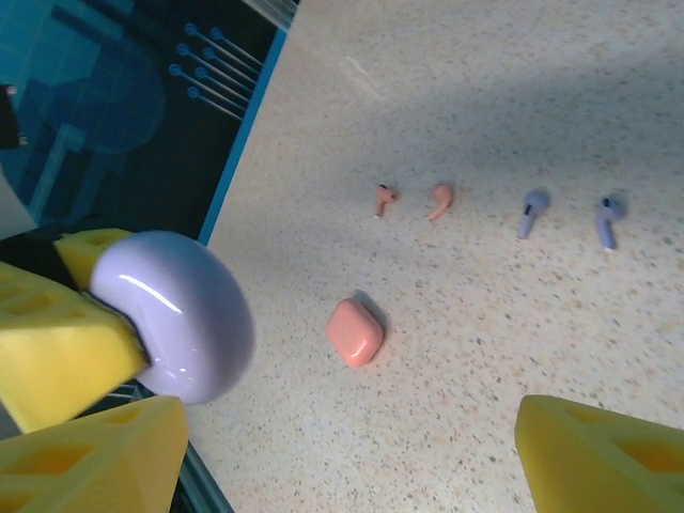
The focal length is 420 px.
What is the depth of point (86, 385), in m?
0.103
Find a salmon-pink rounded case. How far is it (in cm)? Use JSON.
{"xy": [355, 332], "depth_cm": 35.1}
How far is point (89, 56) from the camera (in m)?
0.617
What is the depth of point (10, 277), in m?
0.121
